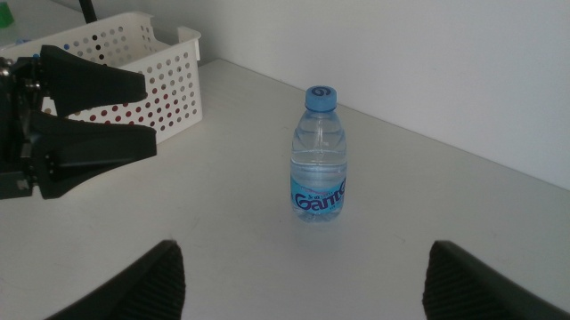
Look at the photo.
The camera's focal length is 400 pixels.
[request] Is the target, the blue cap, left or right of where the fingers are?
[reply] Right.
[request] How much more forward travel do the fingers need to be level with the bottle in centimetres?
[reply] 30.6 cm.
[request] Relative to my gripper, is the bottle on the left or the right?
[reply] Right.
